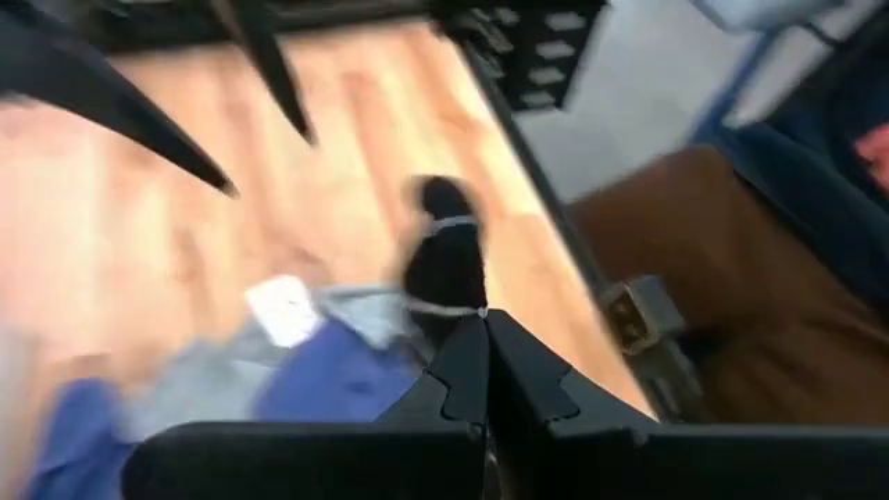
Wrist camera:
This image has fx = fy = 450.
width of the white tag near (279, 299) more than 3 inches? Yes or no? No.
Along the camera's axes, how far is it from the navy cloth near (338, 382) to the white tag near (279, 299) in each of left/right, up/down and forward/back? (in inches) left 2.1, up 2.0 and forward 1.5
